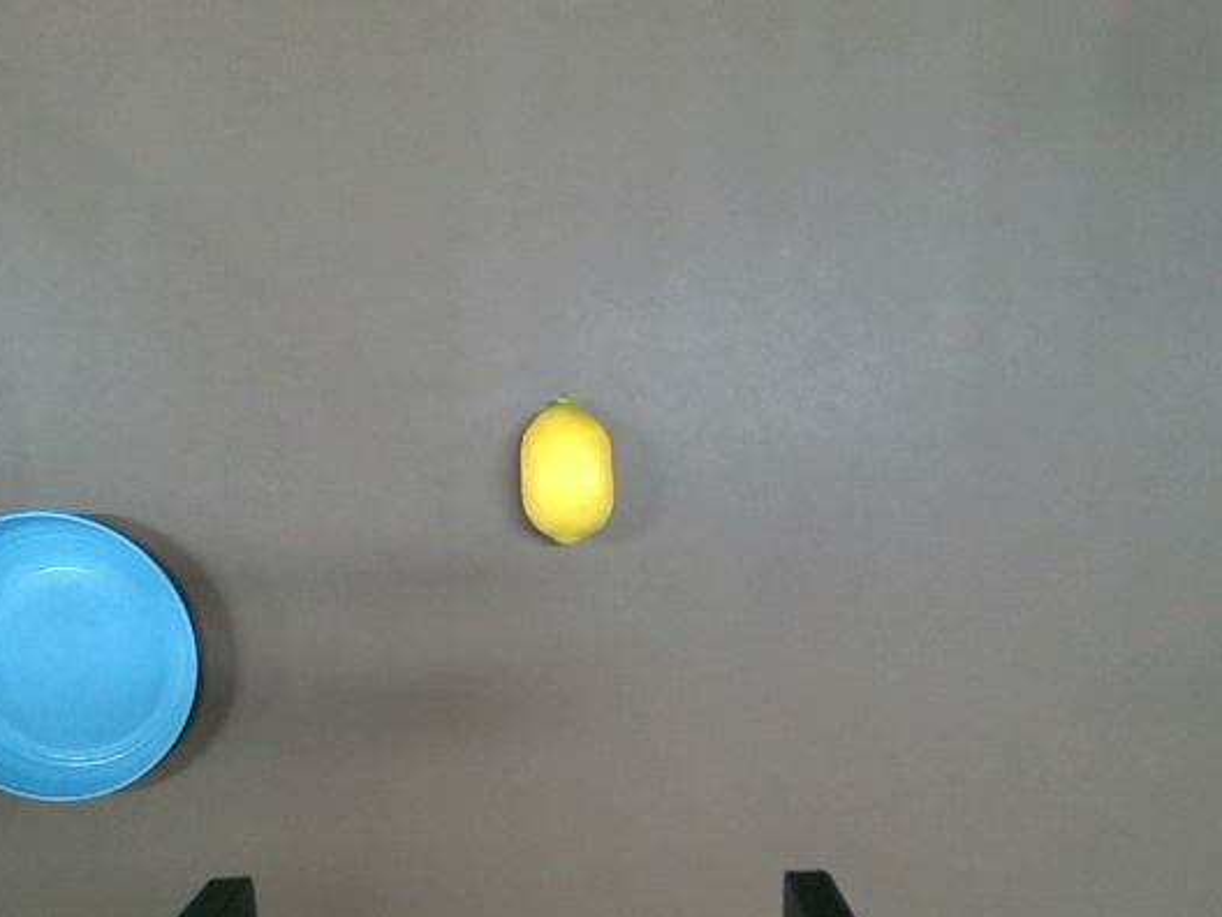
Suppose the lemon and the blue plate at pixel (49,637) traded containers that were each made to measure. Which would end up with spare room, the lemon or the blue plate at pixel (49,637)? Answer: the lemon
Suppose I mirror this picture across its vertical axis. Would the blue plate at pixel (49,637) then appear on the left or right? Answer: right
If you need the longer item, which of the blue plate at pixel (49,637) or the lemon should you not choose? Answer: the lemon
